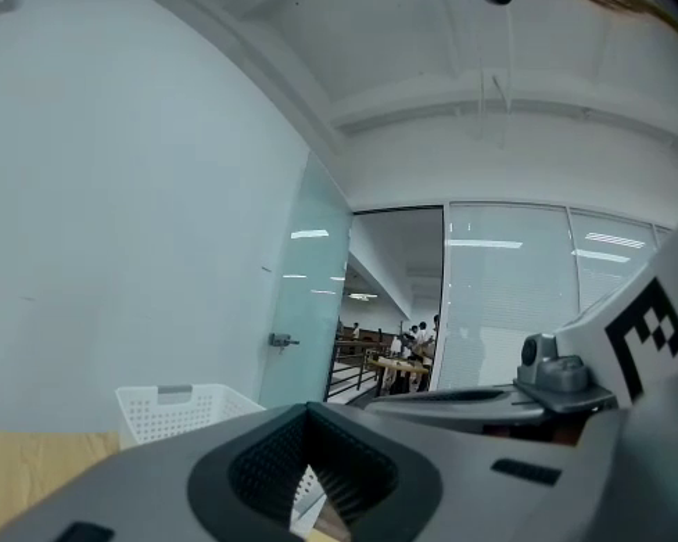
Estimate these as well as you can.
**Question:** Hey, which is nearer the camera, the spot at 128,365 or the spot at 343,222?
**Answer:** spot at 128,365

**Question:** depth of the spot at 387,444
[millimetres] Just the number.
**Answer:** 57

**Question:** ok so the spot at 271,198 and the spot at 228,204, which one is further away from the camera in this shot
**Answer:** spot at 271,198

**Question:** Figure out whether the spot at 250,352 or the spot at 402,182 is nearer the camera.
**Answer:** spot at 250,352

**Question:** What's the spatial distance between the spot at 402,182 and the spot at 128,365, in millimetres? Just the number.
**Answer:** 2415

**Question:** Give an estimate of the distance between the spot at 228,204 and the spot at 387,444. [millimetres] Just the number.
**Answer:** 1123

